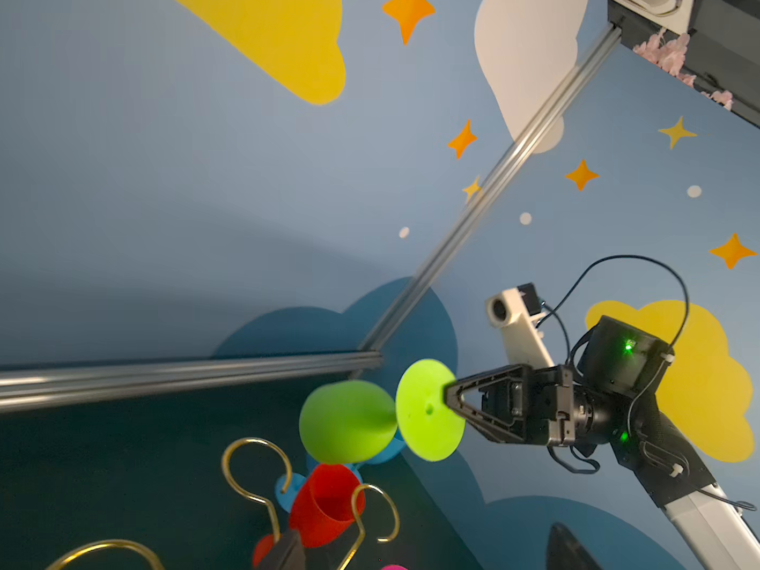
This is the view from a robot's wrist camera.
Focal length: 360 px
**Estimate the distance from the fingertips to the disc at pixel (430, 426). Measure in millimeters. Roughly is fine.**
~197 millimeters

